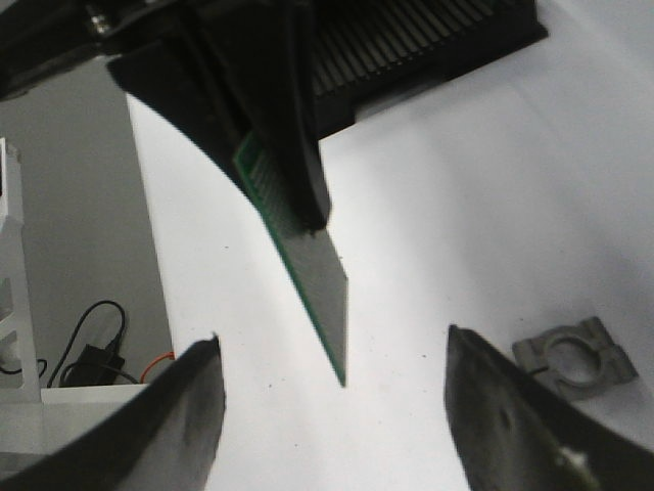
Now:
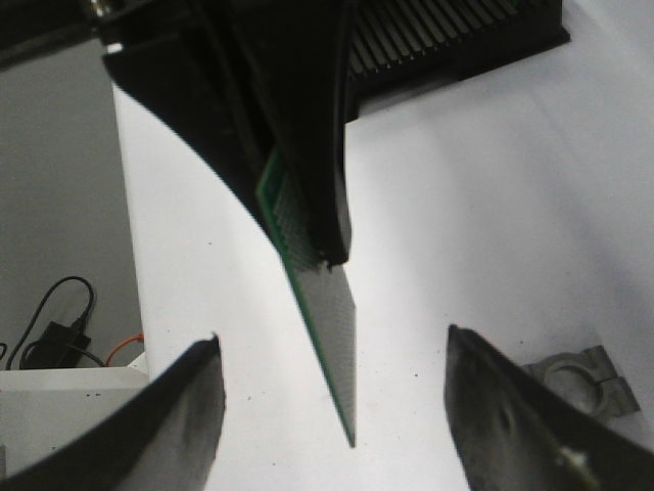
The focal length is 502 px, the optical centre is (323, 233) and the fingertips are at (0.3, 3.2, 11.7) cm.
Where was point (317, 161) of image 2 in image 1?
[287, 135]
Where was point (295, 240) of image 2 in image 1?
[277, 207]
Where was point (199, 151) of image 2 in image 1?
[189, 136]
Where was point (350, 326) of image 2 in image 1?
[340, 294]
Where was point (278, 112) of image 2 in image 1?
[249, 95]
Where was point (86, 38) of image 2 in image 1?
[94, 55]
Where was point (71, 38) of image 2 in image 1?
[81, 55]
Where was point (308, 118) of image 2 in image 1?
[274, 98]
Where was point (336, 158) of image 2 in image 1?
[304, 134]
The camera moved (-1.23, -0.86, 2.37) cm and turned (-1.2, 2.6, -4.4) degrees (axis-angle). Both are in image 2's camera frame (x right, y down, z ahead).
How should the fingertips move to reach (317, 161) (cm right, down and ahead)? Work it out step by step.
Same point in image 1: (287, 135)
Lens distortion: small
Corrected for the turn = (287, 135) rotated by (1.2, -2.6, 4.4) degrees = (272, 120)
Parallax in x = 272 - 317 = -45 px
Pixels from centre = 272 - 323 = -51 px
Depth = (focal length * move right - pixels from centre * move ahead) / parallax = (502 * (-1.23) - (-51) * 2.37) / (-45) = (-617.46 - (-120.87)) / (-45) = -496.59 / (-45) = 11.0 cm
Right of the camera = (x - centre x) * depth / focal length = (317 - 323) * 11.0 / 502 = -0.1 cm
Down from the camera = (y - centre y) * depth / focal length = (161 - 233) * 11.0 / 502 = -1.6 cm
Offset = (right, down, depth) - fingertips = (-0.1, -1.6, 11.0) - (0.3, 3.2, 11.7) = (-0.4, -4.8, -0.7) cm
Between the fingers? no
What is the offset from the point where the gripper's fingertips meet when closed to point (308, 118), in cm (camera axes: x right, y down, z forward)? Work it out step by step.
Same point in image 1: (274, 98)
Lens distortion: small
Corrected for the turn = (274, 98) rotated by (1.2, -2.6, 4.4) degrees = (262, 82)
Parallax in x = 262 - 308 = -46 px
Pixels from centre = 262 - 323 = -61 px
Depth = (focal length * move right - pixels from centre * move ahead) / parallax = (502 * (-1.23) - (-61) * 2.37) / (-46) = (-617.46 - (-144.57)) / (-46) = -472.89 / (-46) = 10.3 cm
Right of the camera = (x - centre x) * depth / focal length = (308 - 323) * 10.3 / 502 = -0.3 cm
Down from the camera = (y - centre y) * depth / focal length = (118 - 233) * 10.3 / 502 = -2.4 cm
Offset = (right, down, depth) - fingertips = (-0.3, -2.4, 10.3) - (0.3, 3.2, 11.7) = (-0.6, -5.6, -1.4) cm
Between the fingers? no
